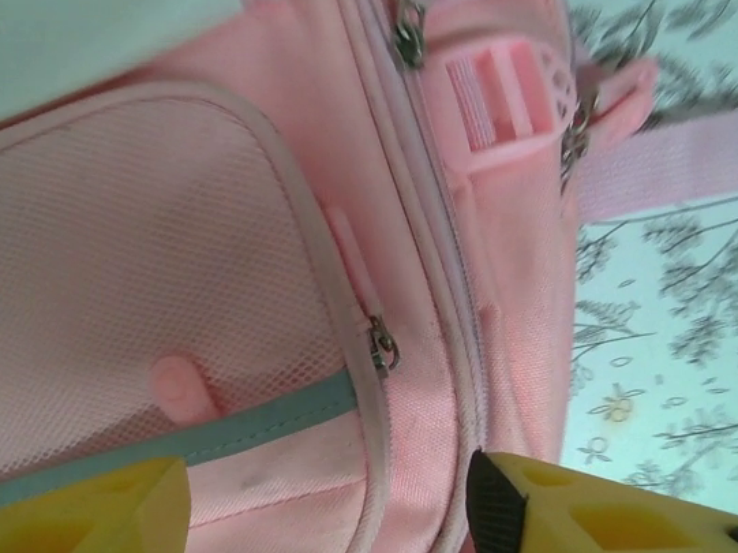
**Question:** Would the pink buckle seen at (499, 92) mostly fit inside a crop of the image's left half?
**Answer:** no

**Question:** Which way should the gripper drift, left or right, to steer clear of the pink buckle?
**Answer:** left

